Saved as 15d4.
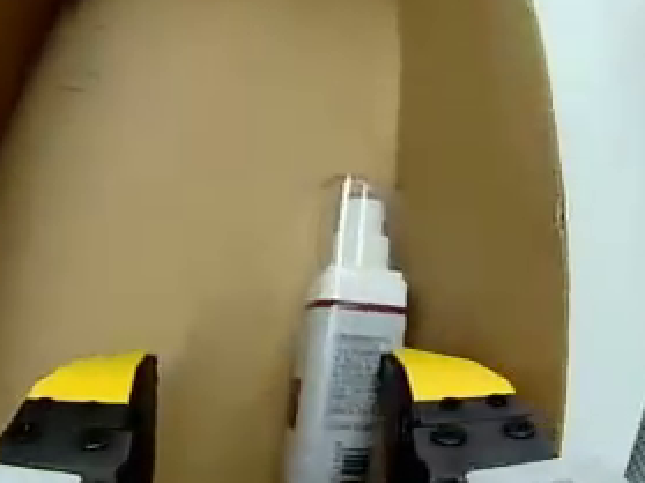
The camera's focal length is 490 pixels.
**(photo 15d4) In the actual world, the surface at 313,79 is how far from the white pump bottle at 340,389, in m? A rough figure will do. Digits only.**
0.12

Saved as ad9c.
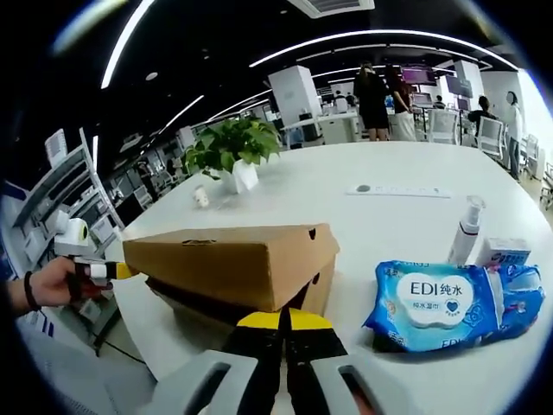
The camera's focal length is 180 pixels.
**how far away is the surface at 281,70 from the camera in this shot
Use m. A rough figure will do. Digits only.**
4.09

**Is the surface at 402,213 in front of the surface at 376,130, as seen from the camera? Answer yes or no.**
Yes.

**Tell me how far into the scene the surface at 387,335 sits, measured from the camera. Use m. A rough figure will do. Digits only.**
0.14

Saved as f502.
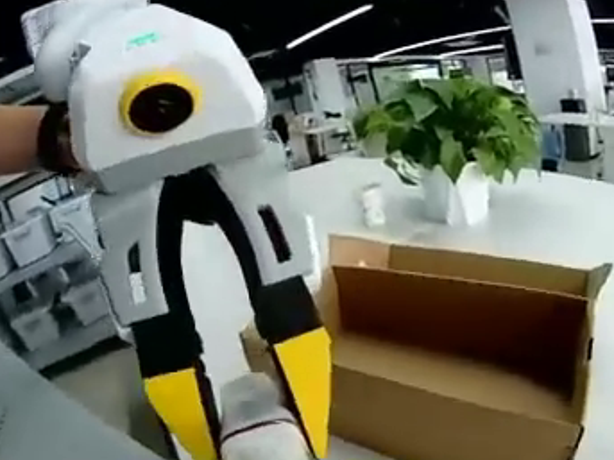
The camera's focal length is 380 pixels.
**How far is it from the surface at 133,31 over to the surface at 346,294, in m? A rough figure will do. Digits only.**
0.37

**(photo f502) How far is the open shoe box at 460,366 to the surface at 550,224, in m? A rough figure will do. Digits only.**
0.47

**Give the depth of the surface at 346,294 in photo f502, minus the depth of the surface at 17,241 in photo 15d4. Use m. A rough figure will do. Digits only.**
0.29

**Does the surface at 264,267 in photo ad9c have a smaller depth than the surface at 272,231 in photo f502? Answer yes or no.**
Yes.

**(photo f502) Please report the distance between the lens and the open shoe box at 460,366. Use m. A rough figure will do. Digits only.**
0.35

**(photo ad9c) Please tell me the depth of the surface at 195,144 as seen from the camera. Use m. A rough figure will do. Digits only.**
0.58

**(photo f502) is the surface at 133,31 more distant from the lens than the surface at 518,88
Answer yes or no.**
No.

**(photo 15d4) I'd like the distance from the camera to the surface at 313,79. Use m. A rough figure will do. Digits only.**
0.18

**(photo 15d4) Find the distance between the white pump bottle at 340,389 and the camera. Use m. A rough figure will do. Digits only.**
0.13

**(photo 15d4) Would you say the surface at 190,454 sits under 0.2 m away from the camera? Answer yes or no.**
Yes.

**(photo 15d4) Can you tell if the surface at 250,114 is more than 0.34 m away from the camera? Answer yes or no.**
No.

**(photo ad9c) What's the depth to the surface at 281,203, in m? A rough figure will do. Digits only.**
0.53

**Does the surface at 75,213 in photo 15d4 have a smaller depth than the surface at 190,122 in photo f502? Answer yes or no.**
No.

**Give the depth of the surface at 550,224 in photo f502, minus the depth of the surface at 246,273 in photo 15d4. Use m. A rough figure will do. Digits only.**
0.48

